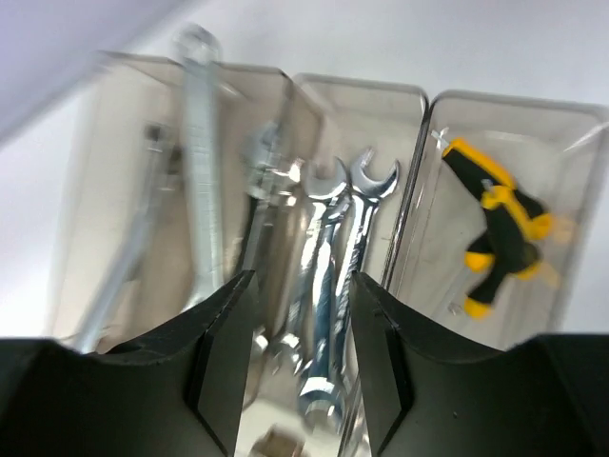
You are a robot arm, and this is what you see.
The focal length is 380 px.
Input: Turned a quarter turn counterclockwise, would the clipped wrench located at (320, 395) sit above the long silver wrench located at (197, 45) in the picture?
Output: Yes.
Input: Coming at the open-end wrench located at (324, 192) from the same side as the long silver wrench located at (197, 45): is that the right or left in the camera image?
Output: Left.
